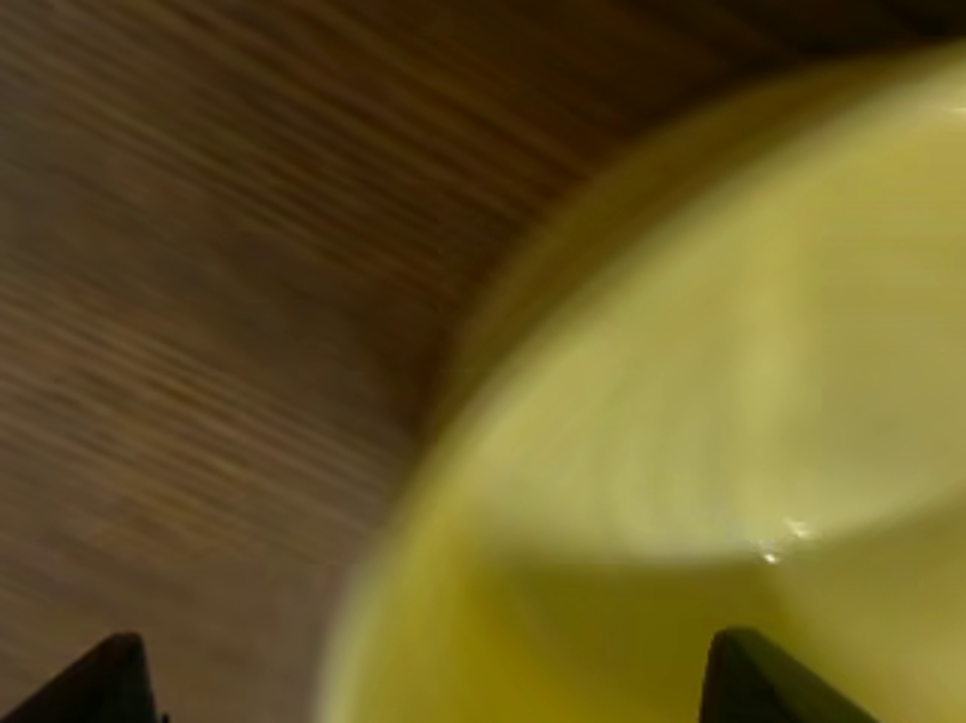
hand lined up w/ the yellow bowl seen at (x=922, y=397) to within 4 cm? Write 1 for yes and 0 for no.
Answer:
0
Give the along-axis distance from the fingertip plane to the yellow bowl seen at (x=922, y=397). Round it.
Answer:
Ignoring sideways offset, the yellow bowl seen at (x=922, y=397) is ahead of the fingertips along the tool axis by 3 cm.
